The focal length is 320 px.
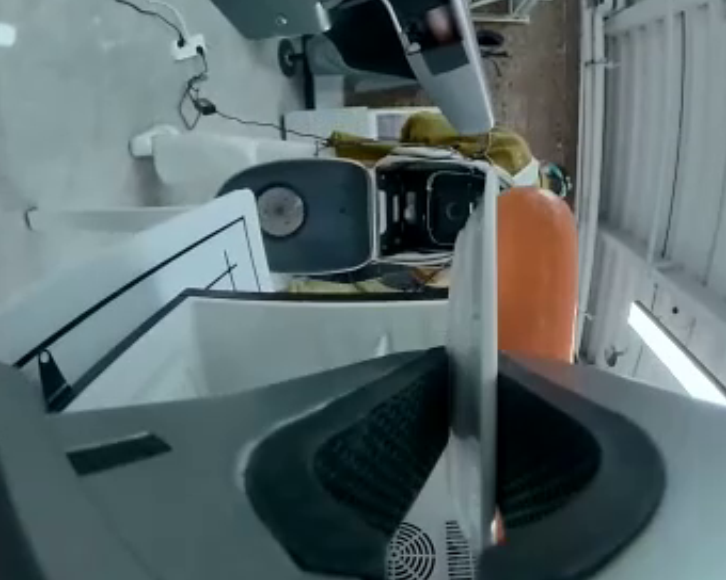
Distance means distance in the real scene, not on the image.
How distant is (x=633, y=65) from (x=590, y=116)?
62.6 centimetres

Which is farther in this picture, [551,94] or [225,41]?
[551,94]

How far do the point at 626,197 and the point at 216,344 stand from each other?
3089 millimetres

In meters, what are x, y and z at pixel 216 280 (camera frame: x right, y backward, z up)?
(-0.248, -0.568, 0.008)

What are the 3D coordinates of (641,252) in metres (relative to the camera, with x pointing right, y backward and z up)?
(2.060, -1.861, 0.155)

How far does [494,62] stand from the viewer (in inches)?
79.01

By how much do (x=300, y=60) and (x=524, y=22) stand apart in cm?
196.6

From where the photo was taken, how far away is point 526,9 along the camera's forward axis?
5.332ft

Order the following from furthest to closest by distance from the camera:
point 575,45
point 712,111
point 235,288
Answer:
point 575,45 > point 712,111 > point 235,288

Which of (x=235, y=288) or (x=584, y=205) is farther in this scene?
(x=584, y=205)

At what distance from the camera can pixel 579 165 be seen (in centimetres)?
219.2

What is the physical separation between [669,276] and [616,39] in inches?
86.15

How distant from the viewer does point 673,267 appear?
5.295 ft

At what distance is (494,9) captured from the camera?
179.1 cm

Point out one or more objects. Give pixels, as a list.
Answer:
- orange food (539,271)
- plate (470,288)

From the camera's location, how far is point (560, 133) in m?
2.239

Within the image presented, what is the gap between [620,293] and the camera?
94.97 inches

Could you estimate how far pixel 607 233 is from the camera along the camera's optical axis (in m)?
2.254
